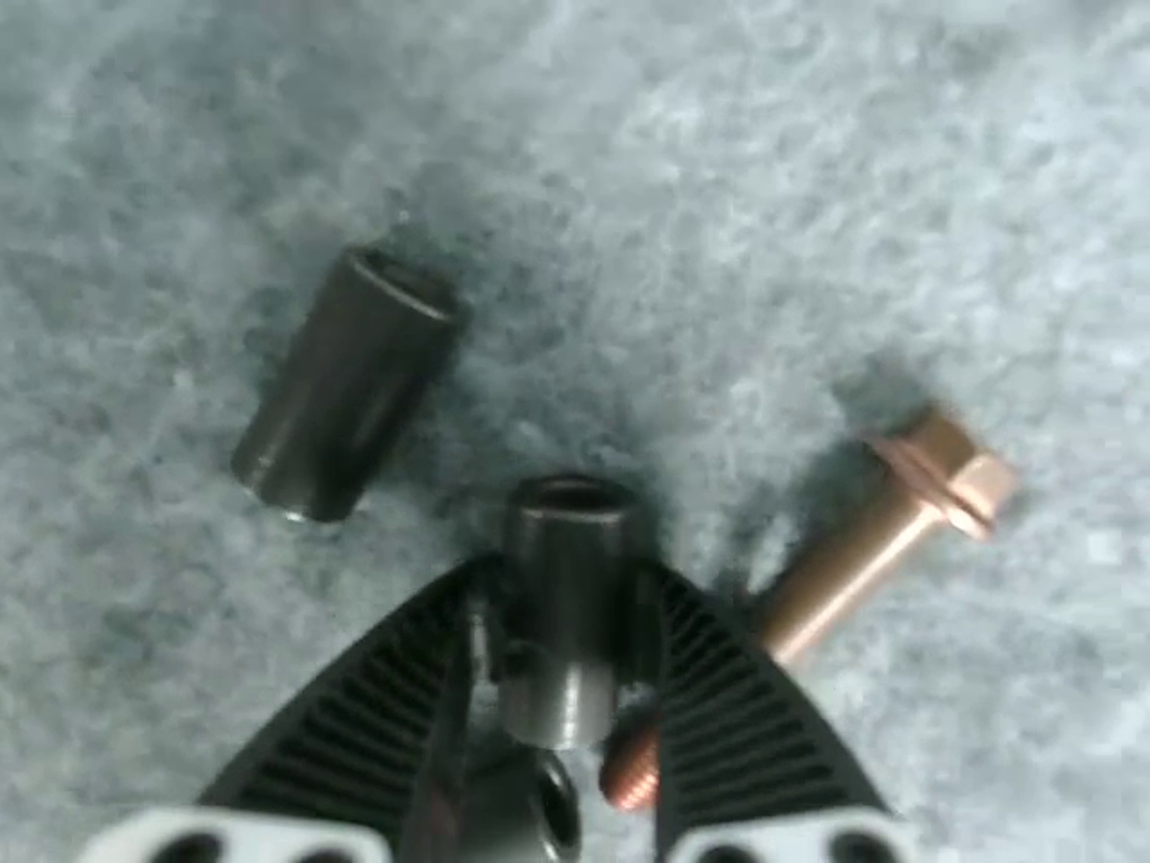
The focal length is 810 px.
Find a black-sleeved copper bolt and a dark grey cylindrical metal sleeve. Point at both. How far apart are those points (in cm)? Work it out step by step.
Black-sleeved copper bolt: pixel (947, 480), depth ≈ 9.9 cm
Dark grey cylindrical metal sleeve: pixel (372, 342), depth ≈ 10.1 cm
Difference in the image plane ≈ 7.2 cm
Depth difference = 10.1 - 9.9 = 0.2 cm
Distance = √(difference in the image plane² + depth difference²) = √(7.2² + 0.2²) = 7.2 cm
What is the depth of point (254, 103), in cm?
10.9
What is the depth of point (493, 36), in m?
0.105
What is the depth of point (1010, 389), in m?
0.109
